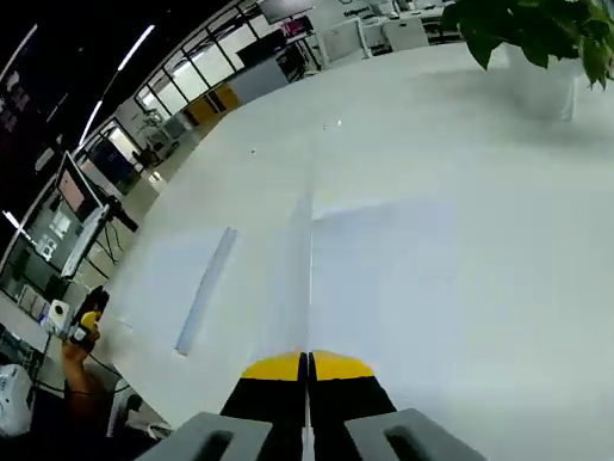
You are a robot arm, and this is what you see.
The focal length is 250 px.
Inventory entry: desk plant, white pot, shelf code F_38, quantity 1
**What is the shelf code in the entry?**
F_38

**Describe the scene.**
A gripper with yellow and black fingertips points at a large white table with pale sheets and a thin strip lying on it. A leafy green plant in a white pot stands at the upper right. Behind the table is an office with desks, screens and glass partitions, and a person's hand holds a device at the left.

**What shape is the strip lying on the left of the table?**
It is long, thin and straight.

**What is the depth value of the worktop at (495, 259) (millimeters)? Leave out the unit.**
190

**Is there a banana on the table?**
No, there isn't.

